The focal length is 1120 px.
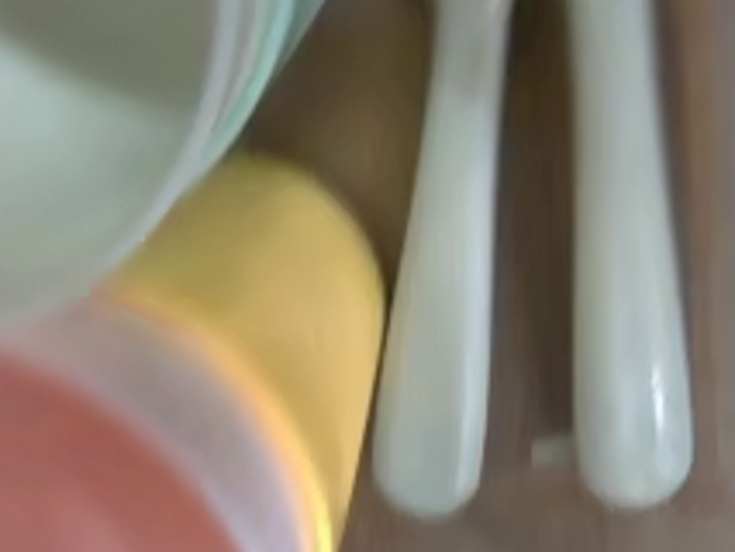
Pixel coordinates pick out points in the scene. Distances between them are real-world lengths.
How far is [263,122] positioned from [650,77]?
0.237 ft

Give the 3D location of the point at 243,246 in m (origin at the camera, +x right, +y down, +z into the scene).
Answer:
(-0.017, -0.004, 0.160)

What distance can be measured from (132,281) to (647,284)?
0.108 metres

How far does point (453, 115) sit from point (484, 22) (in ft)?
0.058

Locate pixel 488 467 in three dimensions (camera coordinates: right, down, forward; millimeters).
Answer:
(25, 40, 235)

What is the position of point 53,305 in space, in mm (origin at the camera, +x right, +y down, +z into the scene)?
(-31, 3, 115)

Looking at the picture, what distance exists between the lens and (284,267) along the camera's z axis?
16.6 centimetres

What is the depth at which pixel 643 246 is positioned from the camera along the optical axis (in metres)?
0.204

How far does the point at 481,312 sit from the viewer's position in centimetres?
22.0

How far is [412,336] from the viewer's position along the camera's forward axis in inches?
8.81

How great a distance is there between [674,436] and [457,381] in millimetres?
44

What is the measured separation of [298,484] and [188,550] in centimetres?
1.6

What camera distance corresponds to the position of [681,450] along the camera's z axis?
0.714ft

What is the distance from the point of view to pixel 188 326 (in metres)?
0.132

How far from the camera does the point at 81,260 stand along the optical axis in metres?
0.114

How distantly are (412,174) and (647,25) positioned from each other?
0.051m

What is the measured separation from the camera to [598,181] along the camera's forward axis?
0.201m

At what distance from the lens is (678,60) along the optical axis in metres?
0.194

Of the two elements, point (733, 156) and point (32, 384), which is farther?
point (733, 156)
